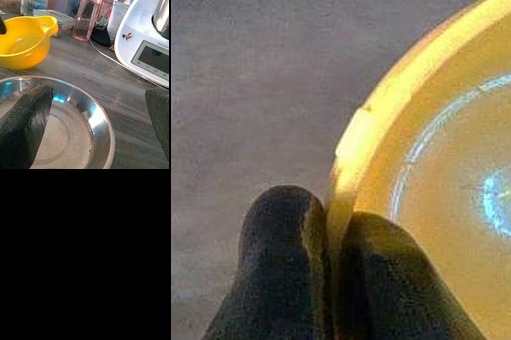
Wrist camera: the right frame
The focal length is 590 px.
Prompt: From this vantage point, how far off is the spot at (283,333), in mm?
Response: 62 mm.

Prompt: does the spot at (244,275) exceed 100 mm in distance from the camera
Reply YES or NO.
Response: NO.

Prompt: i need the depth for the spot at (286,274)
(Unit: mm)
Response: 70 mm.

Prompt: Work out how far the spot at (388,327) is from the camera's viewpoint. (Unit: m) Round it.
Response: 0.07 m.

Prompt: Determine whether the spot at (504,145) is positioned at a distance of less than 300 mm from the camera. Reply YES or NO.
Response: YES.

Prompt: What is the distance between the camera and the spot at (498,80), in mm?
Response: 130 mm.

